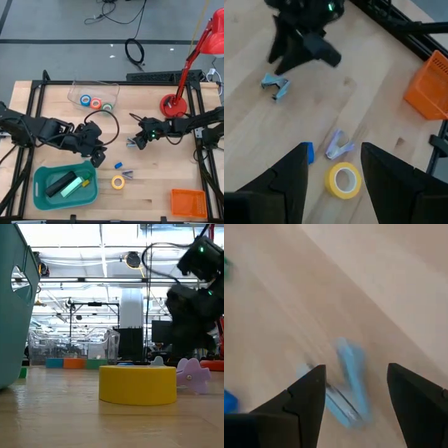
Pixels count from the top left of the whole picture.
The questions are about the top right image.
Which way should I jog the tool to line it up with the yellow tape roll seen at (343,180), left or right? right
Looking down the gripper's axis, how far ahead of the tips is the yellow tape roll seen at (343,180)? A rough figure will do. about 21 cm
